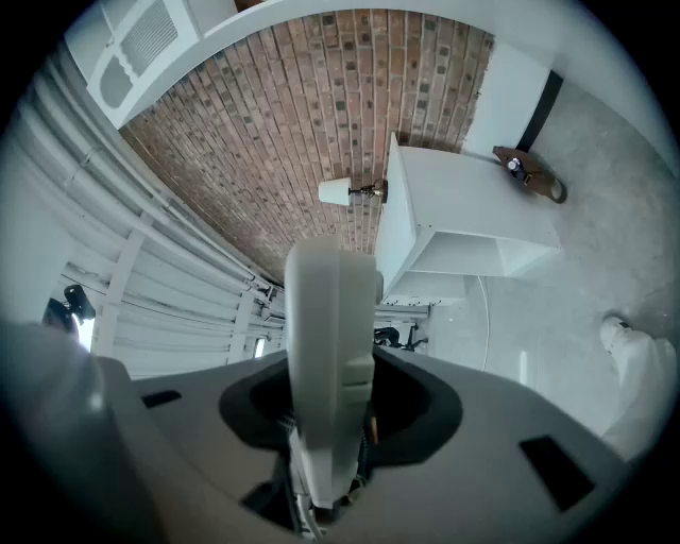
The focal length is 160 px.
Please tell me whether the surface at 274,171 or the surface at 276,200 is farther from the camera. Between the surface at 274,171 and the surface at 276,200, the greater distance from the camera belongs to the surface at 276,200.
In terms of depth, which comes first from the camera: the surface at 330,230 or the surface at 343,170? Between the surface at 343,170 and the surface at 330,230, the nearer to the camera turns out to be the surface at 343,170.
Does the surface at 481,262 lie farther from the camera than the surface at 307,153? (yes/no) No
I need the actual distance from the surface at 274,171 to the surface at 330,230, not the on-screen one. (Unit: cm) The direct distance between the surface at 274,171 and the surface at 330,230 works out to 67.5 cm.
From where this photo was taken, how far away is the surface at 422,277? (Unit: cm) The distance from the camera to the surface at 422,277 is 116.7 cm.
